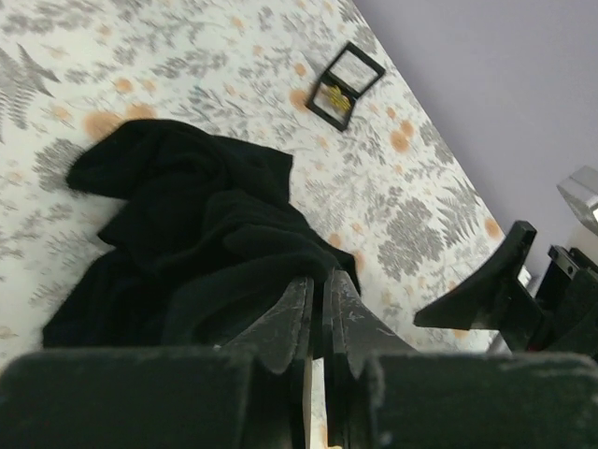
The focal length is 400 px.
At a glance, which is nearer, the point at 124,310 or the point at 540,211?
the point at 124,310

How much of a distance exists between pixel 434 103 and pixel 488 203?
214 mm

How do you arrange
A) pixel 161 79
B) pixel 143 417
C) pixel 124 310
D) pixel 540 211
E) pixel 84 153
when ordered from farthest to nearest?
1. pixel 540 211
2. pixel 161 79
3. pixel 84 153
4. pixel 124 310
5. pixel 143 417

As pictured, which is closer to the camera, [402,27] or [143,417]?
[143,417]

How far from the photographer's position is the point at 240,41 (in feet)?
1.835

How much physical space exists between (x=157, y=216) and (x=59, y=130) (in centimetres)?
13.7

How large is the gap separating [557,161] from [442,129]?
20.3 centimetres

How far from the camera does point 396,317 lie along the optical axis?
53.6 centimetres

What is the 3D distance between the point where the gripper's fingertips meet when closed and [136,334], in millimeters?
272

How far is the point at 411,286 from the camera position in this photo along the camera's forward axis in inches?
22.28

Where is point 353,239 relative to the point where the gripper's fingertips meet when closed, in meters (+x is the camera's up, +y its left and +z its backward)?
(-0.001, -0.066, -0.395)

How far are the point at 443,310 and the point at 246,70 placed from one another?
1.320ft

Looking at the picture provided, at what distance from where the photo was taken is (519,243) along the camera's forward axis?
30.5cm

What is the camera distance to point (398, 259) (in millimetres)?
570

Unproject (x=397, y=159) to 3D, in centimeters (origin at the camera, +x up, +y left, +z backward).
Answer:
(10.5, -16.0, -64.0)

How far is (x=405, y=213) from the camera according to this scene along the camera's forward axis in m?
0.608

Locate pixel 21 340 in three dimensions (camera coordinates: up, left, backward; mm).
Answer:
(-95, 226, -343)

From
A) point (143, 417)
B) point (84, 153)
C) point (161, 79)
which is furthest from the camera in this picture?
point (161, 79)

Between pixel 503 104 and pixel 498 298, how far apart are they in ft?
1.457

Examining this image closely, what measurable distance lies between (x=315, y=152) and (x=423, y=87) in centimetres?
30.1

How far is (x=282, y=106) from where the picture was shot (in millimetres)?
558

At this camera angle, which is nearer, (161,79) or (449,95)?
(161,79)

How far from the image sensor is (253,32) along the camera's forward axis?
0.577m

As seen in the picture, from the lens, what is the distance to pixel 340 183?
22.21 inches

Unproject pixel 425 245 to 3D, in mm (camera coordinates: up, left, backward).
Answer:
(-33, -196, -607)

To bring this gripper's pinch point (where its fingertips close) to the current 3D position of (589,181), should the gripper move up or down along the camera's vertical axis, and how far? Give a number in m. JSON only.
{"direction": "up", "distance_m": 0.048}

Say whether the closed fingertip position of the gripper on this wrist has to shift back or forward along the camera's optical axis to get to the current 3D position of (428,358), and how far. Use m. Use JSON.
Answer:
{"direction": "back", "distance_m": 0.116}
